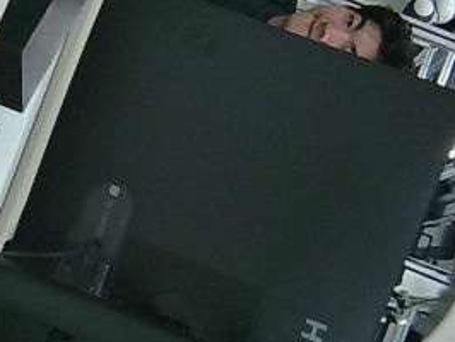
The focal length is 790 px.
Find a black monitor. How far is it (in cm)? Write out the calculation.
Pixel: (257, 165)
Edge pixels: (58, 115), (409, 251)
Size in pixels = √((409 − 58)² + (251 − 115)²) = 376 px
Real size ≈ 31.4 cm
Depth = focal length × real size ÷ size in pixels = 790 × 31.4 ÷ 376 = 66.0 cm
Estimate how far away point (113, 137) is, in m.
0.678
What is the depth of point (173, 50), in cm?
66.9
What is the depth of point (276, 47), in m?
0.653
